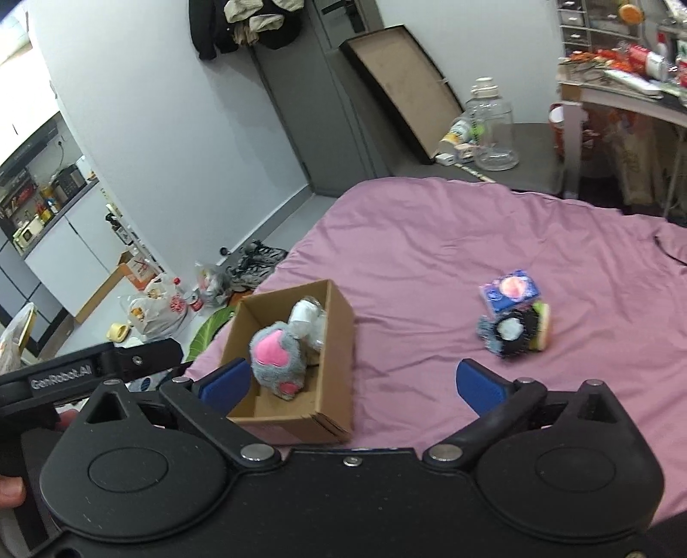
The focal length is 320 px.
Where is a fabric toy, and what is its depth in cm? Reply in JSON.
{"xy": [278, 363], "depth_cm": 39.7}
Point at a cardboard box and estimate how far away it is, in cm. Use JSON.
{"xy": [320, 413], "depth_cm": 29.6}
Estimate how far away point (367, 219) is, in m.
0.657
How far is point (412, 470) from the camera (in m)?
0.053
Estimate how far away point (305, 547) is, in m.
0.034
